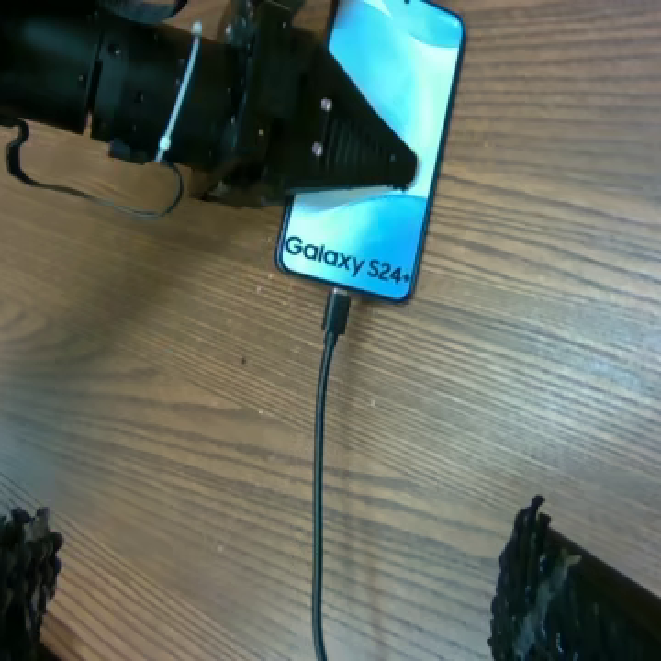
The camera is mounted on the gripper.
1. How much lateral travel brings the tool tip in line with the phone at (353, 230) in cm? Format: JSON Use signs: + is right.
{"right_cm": 3.4}
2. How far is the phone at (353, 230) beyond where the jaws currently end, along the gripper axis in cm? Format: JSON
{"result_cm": 23.6}
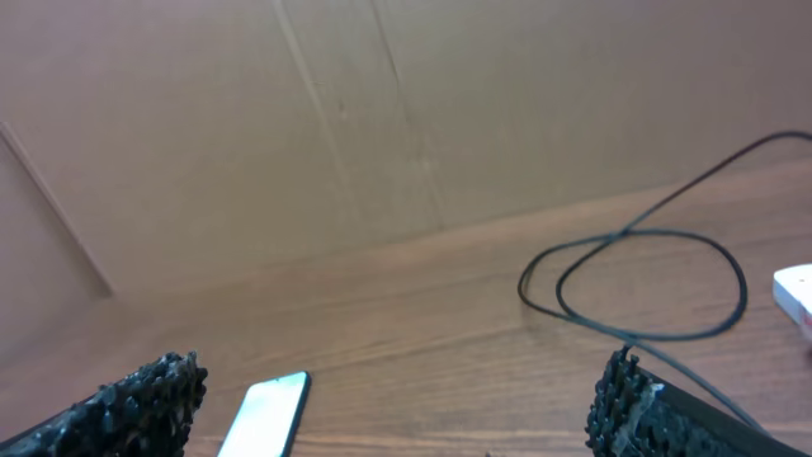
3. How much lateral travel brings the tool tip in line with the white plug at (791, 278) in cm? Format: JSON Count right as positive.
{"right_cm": 29.8}
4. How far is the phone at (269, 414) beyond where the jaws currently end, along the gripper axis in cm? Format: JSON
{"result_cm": 22.0}
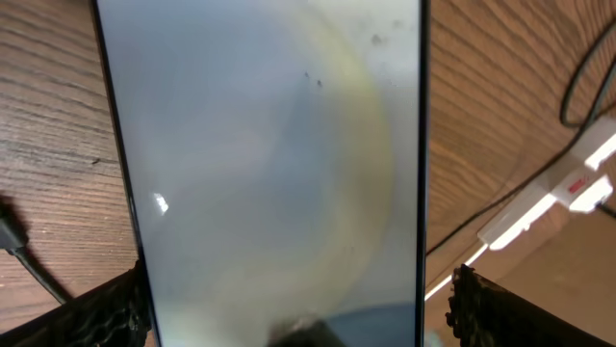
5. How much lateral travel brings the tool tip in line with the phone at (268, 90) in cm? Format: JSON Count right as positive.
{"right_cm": -0.8}
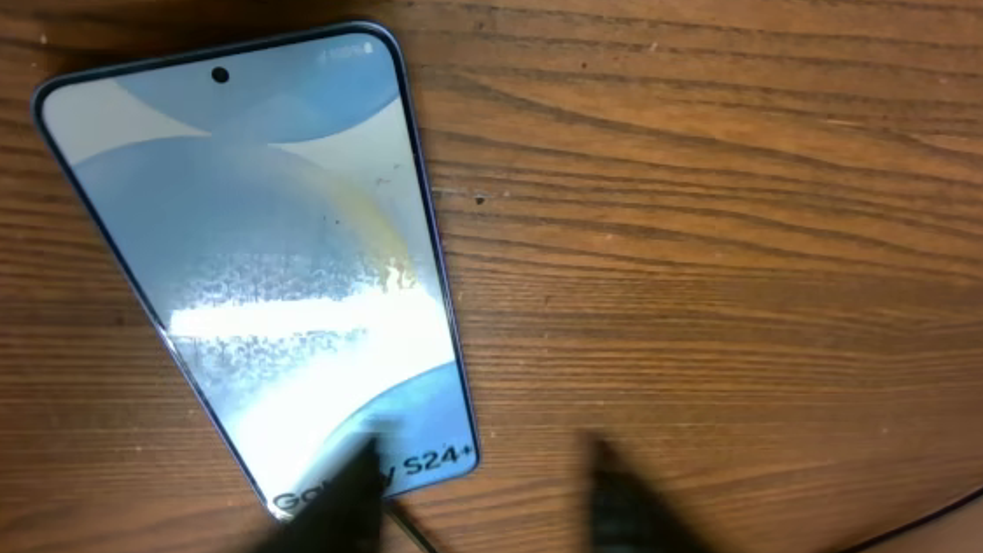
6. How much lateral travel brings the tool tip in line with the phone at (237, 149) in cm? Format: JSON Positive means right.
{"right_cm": -5.6}
